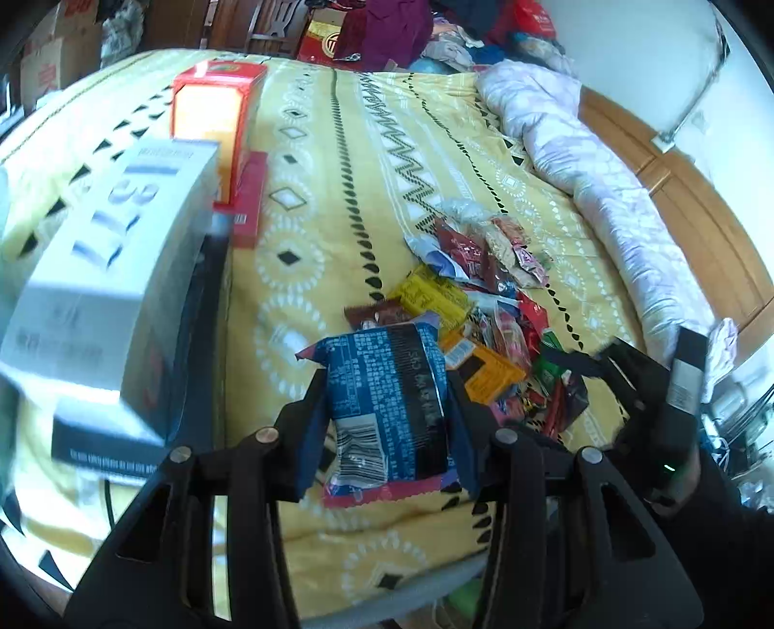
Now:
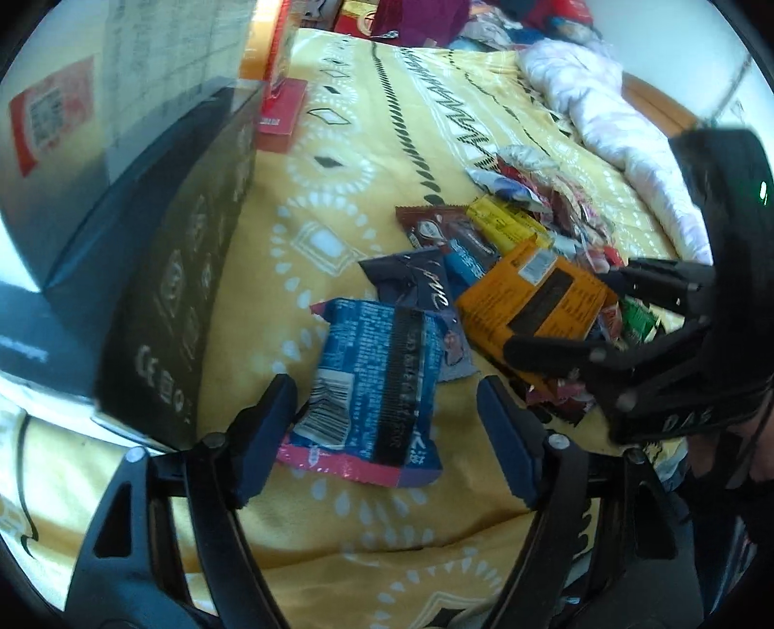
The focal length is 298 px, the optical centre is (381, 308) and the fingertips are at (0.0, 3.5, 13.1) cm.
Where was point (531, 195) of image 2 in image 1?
[456, 269]
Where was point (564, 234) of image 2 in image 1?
[487, 293]
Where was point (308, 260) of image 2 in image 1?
[282, 357]
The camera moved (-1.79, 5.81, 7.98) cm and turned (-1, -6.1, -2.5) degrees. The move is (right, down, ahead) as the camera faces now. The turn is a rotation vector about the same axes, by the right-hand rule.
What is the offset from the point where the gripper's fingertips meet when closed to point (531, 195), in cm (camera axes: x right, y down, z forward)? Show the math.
Same point in image 1: (456, 269)
Lens distortion: too large to triangulate
Estimated depth ≈ 23.4 cm
Right of the camera ≈ 13.8 cm
Down from the camera ≈ -10.4 cm
Offset = (right, down, depth) − fingertips = (13.8, -10.4, 23.4) − (0.0, 3.5, 13.1) = (13.8, -13.9, 10.3) cm
Is that point where the fingertips would close? no
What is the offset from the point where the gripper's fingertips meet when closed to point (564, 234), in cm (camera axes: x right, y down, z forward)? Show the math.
Same point in image 1: (487, 293)
Lens distortion: too large to triangulate
Estimated depth ≈ 26.3 cm
Right of the camera ≈ 19.2 cm
Down from the camera ≈ -7.8 cm
Offset = (right, down, depth) − fingertips = (19.2, -7.8, 26.3) − (0.0, 3.5, 13.1) = (19.2, -11.3, 13.2) cm
Is that point where the fingertips would close? no
